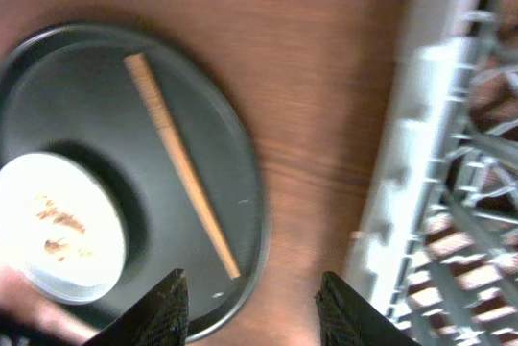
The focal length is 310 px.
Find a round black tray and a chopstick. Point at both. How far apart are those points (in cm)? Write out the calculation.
Round black tray: at (65, 109), depth ~ 33.5 cm
Chopstick: at (142, 76), depth ~ 29.6 cm
Difference across the image ~ 10.0 cm
Depth difference = 33.5 - 29.6 = 3.9 cm
Distance = sqrt(difference across the image**2 + depth difference**2) = sqrt(10.0**2 + 3.9**2) = 10.7 cm
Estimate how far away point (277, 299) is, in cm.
32.7
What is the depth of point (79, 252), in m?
0.37
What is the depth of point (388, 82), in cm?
24.4
